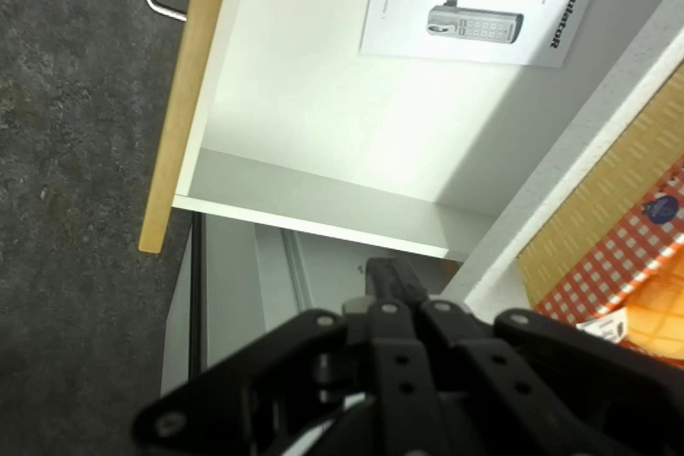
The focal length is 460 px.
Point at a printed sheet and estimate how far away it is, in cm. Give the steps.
Position in the image: (411, 45)
Opposite edges: (362, 34), (576, 34)
Size in pixels = 576 − 362 = 214 px
Actual size ≈ 21.0 cm
Depth = focal length × actual size ÷ size in pixels = 460 × 21.0 ÷ 214 = 45.1 cm
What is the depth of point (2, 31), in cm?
104.5
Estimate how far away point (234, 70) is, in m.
0.424
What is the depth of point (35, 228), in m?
1.373
